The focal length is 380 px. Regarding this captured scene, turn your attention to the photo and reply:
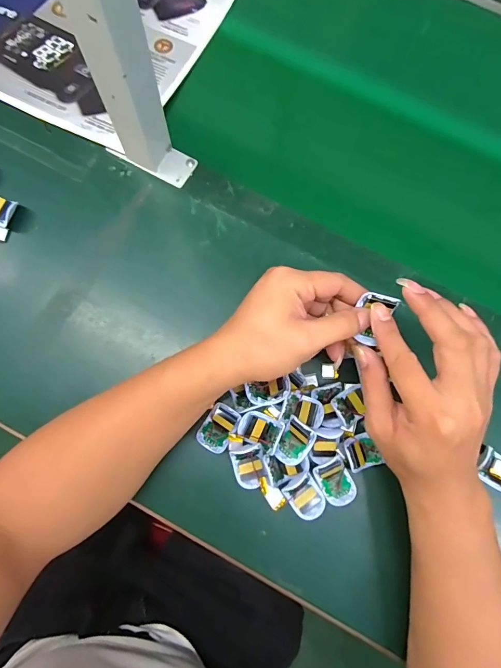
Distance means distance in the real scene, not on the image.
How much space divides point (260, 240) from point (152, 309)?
0.443 feet

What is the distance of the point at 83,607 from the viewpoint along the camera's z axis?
42.2cm

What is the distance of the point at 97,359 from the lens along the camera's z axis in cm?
37.7

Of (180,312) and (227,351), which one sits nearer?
(227,351)

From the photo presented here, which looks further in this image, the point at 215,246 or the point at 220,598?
the point at 220,598

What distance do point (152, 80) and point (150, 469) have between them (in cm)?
33.7

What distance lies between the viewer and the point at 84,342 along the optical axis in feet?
1.245

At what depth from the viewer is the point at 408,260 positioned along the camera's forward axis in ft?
3.017

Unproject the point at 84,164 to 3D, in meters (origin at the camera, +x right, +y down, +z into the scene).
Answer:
(-0.185, -0.190, 0.415)

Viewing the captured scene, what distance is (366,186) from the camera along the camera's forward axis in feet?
2.769

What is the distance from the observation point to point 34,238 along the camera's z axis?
0.401 metres

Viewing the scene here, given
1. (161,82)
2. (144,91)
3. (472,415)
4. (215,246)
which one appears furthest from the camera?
(161,82)

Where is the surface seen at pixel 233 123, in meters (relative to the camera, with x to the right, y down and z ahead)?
(-0.025, -0.305, 0.537)

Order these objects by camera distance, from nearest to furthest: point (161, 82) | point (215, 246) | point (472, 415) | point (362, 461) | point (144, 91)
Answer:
point (472, 415) → point (144, 91) → point (362, 461) → point (215, 246) → point (161, 82)

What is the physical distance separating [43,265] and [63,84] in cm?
22.4

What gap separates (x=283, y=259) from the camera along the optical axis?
1.313 ft

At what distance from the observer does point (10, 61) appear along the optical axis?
433mm

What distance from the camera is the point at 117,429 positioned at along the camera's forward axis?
294 millimetres

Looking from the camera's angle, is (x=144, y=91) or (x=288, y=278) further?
(x=144, y=91)

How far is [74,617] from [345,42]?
2.655ft

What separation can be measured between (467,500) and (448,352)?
12.1cm

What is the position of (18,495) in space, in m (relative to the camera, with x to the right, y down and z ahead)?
(-0.171, 0.118, 0.284)

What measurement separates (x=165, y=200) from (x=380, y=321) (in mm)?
264
